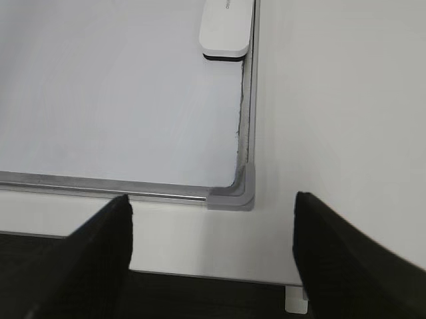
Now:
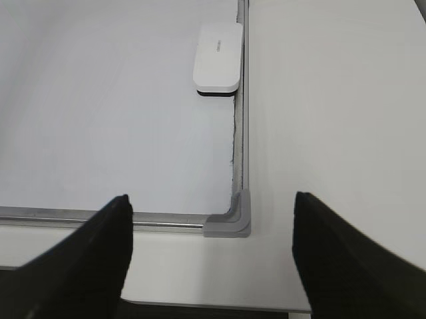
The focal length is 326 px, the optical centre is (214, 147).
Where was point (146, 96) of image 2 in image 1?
[149, 58]
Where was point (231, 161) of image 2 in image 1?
[237, 132]
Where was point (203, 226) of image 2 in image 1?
[206, 199]
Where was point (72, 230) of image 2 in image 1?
[73, 197]
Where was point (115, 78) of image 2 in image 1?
[116, 37]
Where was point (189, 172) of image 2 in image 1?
[193, 142]
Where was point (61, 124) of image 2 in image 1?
[60, 86]
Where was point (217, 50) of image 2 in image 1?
[227, 7]
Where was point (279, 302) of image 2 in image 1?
[279, 277]
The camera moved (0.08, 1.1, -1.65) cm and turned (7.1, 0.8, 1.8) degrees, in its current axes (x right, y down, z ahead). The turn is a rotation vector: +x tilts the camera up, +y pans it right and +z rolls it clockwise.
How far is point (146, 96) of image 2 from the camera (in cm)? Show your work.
In image 1: (149, 58)
Lens distortion: small
Corrected for the turn = (149, 58) rotated by (-7.1, -0.8, -1.8) degrees = (144, 102)
Disparity in y = 102 − 96 = 6 px, too small to triangulate
Depth by eye ≈ 45.7 cm
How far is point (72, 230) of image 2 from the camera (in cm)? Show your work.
In image 1: (73, 197)
Lens distortion: small
Corrected for the turn = (73, 197) rotated by (-7.1, -0.8, -1.8) degrees = (66, 245)
Disparity in y = 245 − 230 = 15 px
Pixels from centre = 245 − 147 = 98 px
Depth = (focal length × move down − pixels from centre × move ahead) ÷ disparity = (326 × 1.1 − 98 × (-1.65)) ÷ 15 = (358.6 − (-161.7)) ÷ 15 = 520.3 ÷ 15 = 34.7 cm
